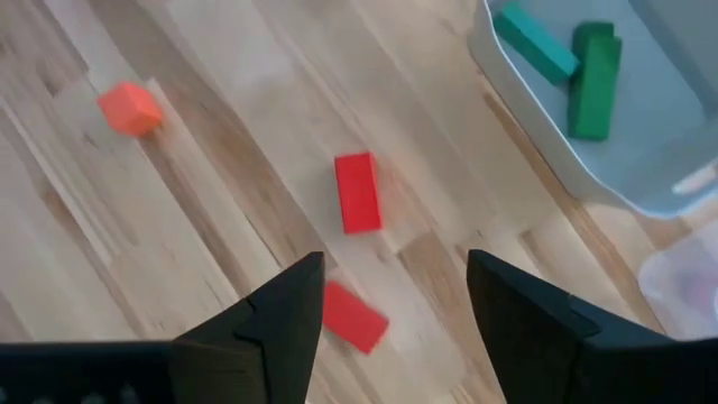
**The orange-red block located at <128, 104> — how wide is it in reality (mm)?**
41mm

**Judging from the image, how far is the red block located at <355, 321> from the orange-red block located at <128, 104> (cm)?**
25.5cm

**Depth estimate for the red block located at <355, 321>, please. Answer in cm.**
29.2cm

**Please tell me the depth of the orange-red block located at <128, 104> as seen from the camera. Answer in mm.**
293mm

